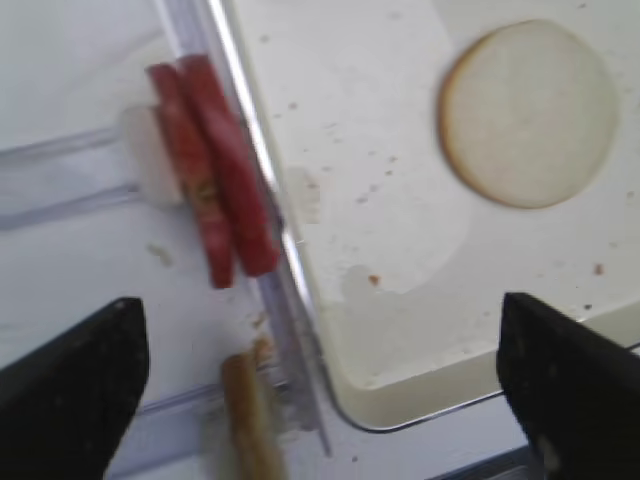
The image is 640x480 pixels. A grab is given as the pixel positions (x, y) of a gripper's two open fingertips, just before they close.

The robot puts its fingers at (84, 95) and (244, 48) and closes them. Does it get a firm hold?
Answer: Yes

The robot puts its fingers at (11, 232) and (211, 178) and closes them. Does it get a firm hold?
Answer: No

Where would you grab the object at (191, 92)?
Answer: [[123, 206], [279, 149]]

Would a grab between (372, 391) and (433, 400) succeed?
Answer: No

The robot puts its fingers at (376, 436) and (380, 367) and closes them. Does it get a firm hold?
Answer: Yes

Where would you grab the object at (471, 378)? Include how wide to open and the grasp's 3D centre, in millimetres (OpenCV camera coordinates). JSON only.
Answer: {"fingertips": [[397, 446], [453, 330]], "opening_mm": 73, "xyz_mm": [58, 95, 273]}

